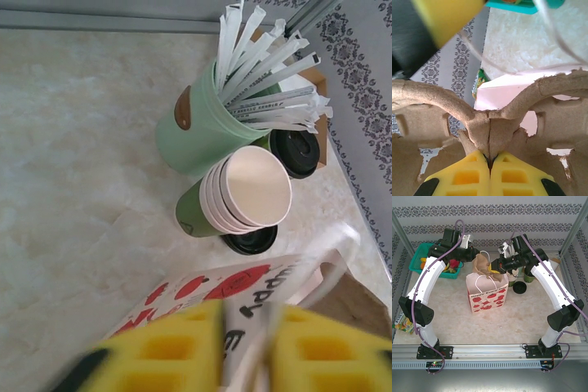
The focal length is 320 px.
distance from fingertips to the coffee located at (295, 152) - 36.8cm.
